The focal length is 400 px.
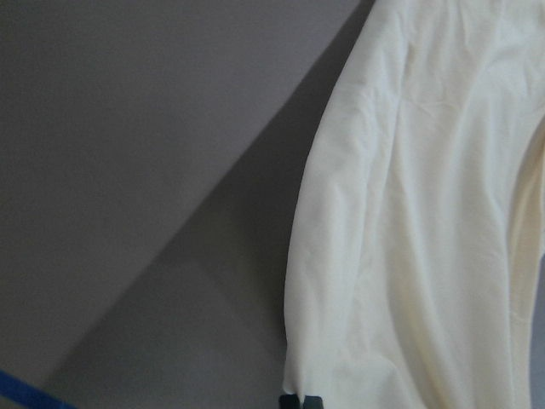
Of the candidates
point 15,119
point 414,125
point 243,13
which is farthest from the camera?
point 414,125

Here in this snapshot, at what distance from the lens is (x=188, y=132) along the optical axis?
0.236 m

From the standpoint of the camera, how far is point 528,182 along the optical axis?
1.199 ft

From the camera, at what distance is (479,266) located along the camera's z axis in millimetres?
317

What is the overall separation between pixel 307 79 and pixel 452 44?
0.134 metres

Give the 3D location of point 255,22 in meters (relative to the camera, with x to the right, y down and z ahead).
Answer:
(-0.011, -0.117, 0.252)

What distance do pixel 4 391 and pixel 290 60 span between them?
249 mm

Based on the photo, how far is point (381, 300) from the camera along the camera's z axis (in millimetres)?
271

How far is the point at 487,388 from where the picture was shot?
0.295 m

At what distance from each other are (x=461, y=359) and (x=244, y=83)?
251 millimetres

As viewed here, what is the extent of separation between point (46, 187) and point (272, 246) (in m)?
0.134

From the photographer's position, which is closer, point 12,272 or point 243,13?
point 12,272

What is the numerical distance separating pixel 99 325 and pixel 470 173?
0.292 metres

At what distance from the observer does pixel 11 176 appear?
0.648 ft

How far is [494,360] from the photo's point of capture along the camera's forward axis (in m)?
0.303

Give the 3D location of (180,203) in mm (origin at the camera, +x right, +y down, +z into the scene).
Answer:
(-55, -2, 235)

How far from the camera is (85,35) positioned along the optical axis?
8.24 inches

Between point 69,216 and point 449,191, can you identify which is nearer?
point 69,216

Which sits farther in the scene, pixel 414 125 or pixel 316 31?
pixel 414 125

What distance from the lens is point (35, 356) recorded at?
0.204m

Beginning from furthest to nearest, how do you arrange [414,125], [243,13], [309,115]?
[414,125] → [309,115] → [243,13]

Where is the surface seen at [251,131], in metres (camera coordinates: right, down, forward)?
(-0.014, -0.048, 0.254)

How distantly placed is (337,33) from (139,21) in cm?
13.5
